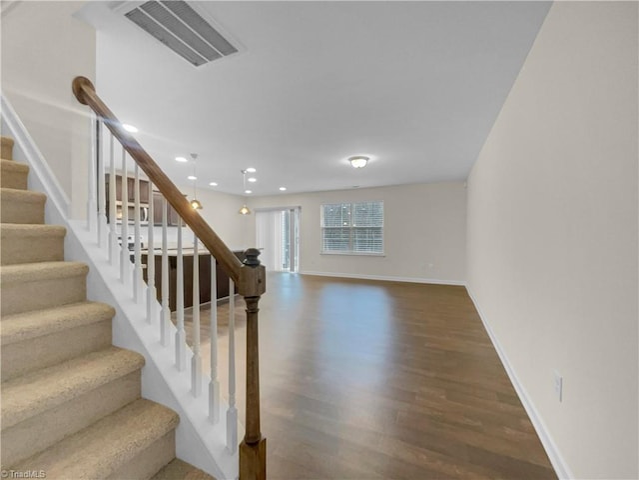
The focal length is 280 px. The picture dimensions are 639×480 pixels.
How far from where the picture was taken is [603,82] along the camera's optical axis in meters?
1.04

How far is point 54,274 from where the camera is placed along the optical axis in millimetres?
1326

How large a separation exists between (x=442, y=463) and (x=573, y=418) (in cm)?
66

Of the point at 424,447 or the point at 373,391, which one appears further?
the point at 373,391

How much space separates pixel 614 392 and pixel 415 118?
2650 millimetres

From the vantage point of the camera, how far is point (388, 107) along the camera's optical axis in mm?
2650

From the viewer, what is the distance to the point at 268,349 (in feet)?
9.50

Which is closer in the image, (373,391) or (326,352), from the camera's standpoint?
(373,391)

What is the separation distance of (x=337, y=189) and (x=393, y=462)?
21.8 ft

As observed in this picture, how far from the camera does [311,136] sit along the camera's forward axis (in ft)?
11.3

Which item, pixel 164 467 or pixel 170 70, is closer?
pixel 164 467

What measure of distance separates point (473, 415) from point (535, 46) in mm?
2393

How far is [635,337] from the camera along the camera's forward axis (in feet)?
2.87

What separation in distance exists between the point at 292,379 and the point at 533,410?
1.67 m

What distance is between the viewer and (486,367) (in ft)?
8.13

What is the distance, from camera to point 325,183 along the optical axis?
6660 millimetres

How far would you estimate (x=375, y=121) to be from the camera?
2.96 m

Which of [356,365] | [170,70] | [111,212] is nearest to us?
[111,212]

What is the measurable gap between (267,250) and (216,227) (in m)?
1.71

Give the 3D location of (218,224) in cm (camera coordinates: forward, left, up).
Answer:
(808, 296, 45)

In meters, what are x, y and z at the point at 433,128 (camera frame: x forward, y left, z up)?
(3.17, -1.31, 1.28)

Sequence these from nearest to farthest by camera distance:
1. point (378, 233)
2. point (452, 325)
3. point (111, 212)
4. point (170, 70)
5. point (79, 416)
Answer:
1. point (79, 416)
2. point (111, 212)
3. point (170, 70)
4. point (452, 325)
5. point (378, 233)

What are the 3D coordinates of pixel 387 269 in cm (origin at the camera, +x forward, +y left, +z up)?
(713, -176, -76)
